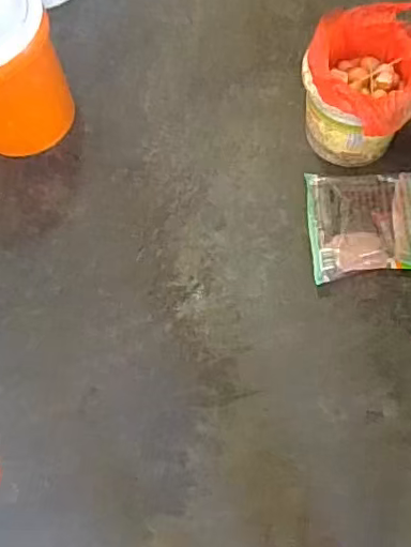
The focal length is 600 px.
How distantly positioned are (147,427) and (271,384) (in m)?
0.28

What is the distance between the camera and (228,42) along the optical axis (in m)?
1.72

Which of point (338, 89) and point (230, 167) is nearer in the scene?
point (338, 89)

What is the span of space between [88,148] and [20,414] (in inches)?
27.28

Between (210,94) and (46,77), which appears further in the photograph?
(210,94)

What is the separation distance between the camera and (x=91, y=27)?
69.83 inches

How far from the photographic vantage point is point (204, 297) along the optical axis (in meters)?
1.40

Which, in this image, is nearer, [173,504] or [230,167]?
[173,504]

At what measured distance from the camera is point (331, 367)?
1.33 metres

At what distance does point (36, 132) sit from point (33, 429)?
2.402 ft

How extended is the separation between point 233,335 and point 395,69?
72.3 cm

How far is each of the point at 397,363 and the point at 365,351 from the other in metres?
0.07

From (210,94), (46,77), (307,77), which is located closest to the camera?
(307,77)

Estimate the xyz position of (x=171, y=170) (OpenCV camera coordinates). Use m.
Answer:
(-0.088, -0.271, 1.569)

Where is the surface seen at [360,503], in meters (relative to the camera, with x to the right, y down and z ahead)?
(0.318, 0.470, 1.234)

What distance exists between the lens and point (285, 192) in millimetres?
1494

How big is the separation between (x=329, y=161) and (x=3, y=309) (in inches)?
34.40

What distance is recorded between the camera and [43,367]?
4.581 feet

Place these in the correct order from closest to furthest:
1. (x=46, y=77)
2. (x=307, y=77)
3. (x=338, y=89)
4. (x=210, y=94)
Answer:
1. (x=338, y=89)
2. (x=307, y=77)
3. (x=46, y=77)
4. (x=210, y=94)

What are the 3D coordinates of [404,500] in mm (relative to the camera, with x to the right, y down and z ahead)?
(408, 464, 1229)

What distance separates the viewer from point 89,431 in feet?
4.34

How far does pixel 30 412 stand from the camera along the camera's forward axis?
1336mm

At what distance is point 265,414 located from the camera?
52.05 inches
